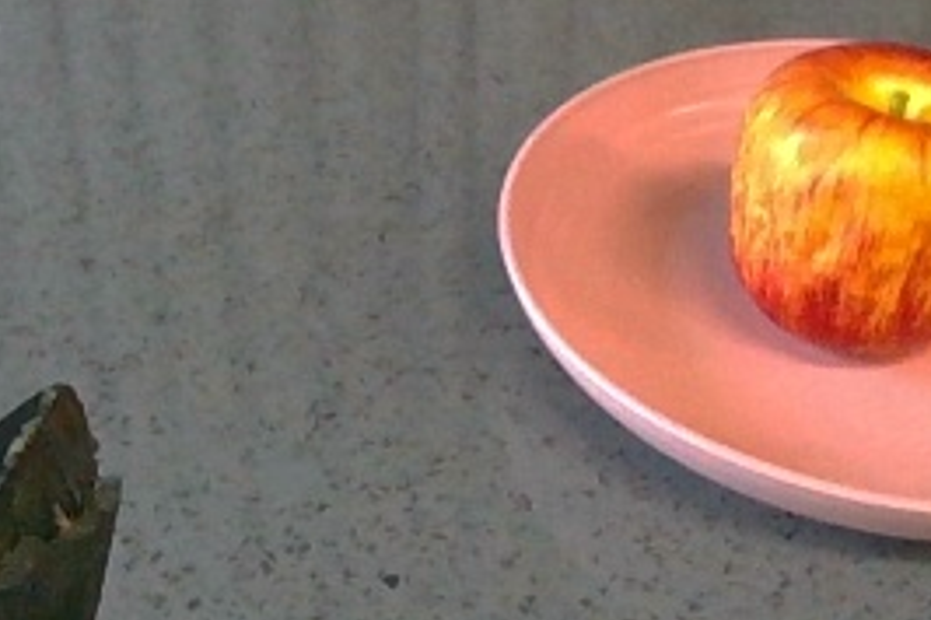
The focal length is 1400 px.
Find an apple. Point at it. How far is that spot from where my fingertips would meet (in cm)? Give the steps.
Where the fingertips would meet: pixel (653, 406), depth ≈ 10.2 cm
Apple: pixel (887, 159), depth ≈ 30.0 cm
Forward = object depth − fingertip depth = 30.0 − 10.2 = 19.8 cm
Right of the fingertips ≈ 6.7 cm
Down from the fingertips ≈ -1.1 cm
Total distance = √(forward² + right² + down²) = √(19.8² + 6.7² + (-1.1)²) = 20.9 cm
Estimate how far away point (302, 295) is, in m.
0.363
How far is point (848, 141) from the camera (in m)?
0.304
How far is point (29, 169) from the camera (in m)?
0.417
